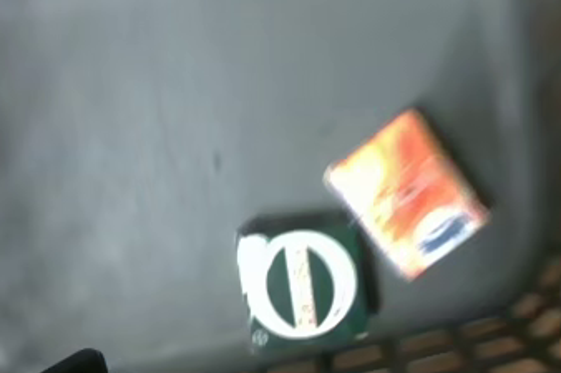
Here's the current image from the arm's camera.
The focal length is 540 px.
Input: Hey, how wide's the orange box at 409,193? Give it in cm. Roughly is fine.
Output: 6cm, roughly.
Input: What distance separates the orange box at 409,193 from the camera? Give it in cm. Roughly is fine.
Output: Roughly 30cm.
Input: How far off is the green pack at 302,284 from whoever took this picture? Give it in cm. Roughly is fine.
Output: Estimated at 29cm.
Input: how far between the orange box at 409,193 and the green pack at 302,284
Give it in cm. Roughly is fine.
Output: It's about 8cm.
